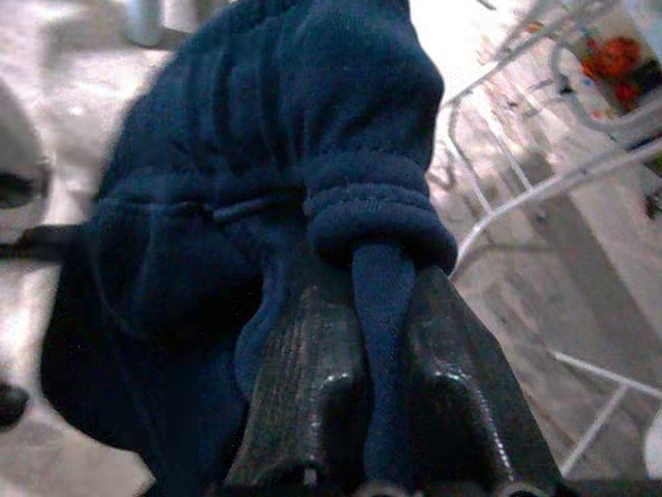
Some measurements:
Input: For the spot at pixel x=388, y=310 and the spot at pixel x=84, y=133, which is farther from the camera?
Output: the spot at pixel x=84, y=133
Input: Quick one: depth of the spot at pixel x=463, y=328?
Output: approx. 2.5 inches
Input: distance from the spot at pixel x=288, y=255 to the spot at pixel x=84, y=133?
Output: approx. 37.3 inches
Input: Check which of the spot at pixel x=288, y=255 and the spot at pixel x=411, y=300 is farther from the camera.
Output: the spot at pixel x=288, y=255
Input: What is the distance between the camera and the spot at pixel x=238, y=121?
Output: approx. 4.1 inches
